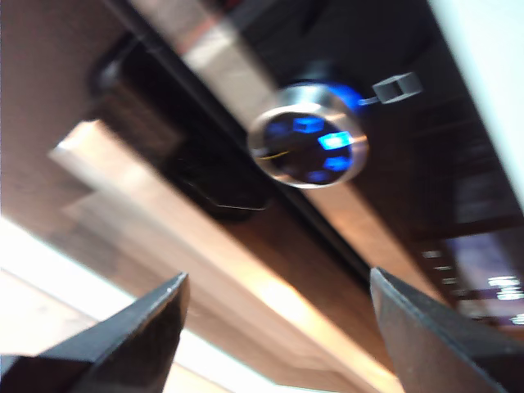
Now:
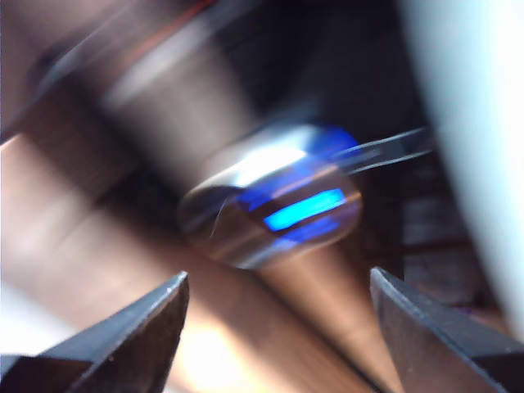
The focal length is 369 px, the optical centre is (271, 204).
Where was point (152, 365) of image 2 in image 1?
on the gripper
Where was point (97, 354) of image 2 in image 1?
on the gripper
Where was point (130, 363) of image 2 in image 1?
on the gripper
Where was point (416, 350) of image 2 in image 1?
on the gripper
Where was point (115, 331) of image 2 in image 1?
on the gripper
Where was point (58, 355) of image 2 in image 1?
on the gripper
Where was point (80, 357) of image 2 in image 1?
on the gripper
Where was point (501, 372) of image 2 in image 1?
on the gripper
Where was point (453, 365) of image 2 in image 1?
on the gripper
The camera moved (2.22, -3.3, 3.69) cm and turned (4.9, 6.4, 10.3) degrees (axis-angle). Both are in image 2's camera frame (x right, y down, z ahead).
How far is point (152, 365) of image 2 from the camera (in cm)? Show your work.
Match in image 1: it moves with the camera, so can't triangulate
Depth ≈ 10.4 cm
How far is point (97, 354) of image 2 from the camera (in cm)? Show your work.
Match in image 1: it moves with the camera, so can't triangulate
Depth ≈ 8.1 cm
